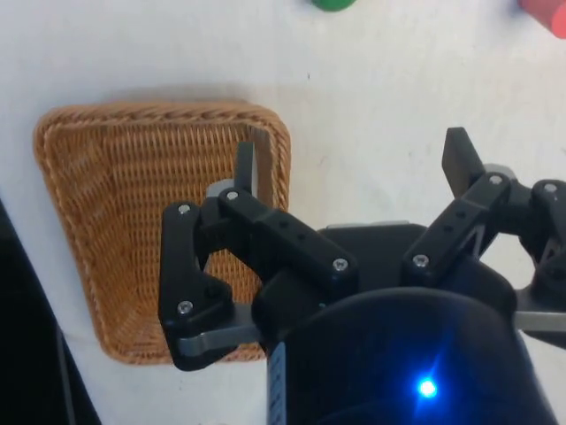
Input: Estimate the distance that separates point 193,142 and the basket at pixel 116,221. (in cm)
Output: Roughly 11.3 cm
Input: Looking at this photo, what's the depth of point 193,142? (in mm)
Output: Roughly 460 mm
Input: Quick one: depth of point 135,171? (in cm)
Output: Roughly 47.7 cm
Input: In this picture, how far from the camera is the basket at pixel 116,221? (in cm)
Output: Roughly 50.5 cm
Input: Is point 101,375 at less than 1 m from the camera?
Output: Yes
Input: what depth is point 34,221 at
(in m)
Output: Roughly 0.525 m
